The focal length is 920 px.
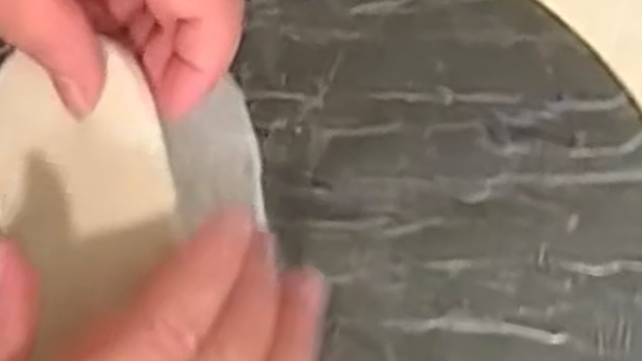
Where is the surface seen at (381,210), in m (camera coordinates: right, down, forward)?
(0.024, 0.012, 0.361)

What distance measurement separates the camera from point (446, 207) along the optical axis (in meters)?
0.357

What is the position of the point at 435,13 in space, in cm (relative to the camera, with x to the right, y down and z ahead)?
(4.7, -6.9, 37.5)

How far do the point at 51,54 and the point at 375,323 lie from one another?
15.4 cm

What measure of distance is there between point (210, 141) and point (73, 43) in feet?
0.295

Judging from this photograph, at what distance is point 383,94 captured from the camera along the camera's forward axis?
14.64 inches

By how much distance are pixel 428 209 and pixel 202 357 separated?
0.130m

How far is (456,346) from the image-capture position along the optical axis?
34.6cm

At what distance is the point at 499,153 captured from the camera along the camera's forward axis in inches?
14.17

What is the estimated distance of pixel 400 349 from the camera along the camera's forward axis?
35.0cm

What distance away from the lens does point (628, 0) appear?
0.356 metres

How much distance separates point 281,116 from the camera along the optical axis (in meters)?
0.375

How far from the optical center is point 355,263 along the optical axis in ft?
1.177

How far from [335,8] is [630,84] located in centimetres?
12.5

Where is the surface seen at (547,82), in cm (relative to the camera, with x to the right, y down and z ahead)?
(9.0, -3.9, 36.1)

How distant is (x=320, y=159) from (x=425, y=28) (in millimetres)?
69

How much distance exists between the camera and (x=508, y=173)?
1.171ft

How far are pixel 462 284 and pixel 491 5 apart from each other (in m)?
0.115
